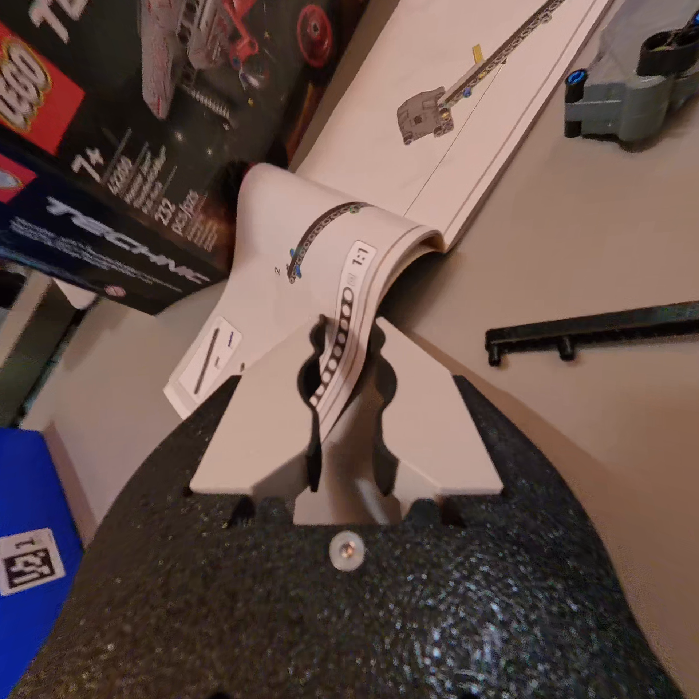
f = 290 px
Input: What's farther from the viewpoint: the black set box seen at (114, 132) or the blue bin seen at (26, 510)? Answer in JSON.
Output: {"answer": "blue bin"}
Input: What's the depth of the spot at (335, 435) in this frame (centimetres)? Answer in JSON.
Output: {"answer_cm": 15.3}
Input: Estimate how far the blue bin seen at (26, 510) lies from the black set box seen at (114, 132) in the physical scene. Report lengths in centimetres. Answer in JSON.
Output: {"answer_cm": 26.3}
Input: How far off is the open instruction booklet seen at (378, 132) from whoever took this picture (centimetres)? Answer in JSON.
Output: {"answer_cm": 18.2}
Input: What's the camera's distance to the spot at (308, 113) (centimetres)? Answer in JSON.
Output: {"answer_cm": 20.9}
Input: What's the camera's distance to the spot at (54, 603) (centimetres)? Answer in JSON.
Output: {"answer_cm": 17.9}
